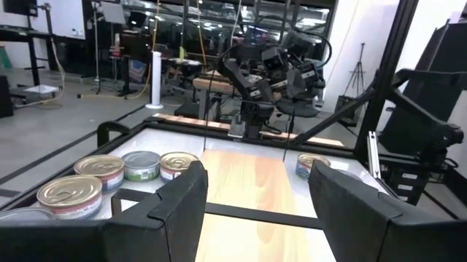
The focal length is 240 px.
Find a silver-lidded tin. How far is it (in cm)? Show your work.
Position in the image: (141, 160)
Endpoints: (125, 166), (158, 166)
Apparent span = 158 - 125 = 33 px
Real span ≈ 7.0 cm
Distance from the camera = focal length * real span / apparent span = 240 * 7.0 / 33 = 50.9 cm
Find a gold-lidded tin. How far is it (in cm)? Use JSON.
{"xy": [70, 195], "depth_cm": 38.2}
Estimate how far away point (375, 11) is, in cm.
429.6
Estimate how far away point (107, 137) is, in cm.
74.3
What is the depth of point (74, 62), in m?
4.827
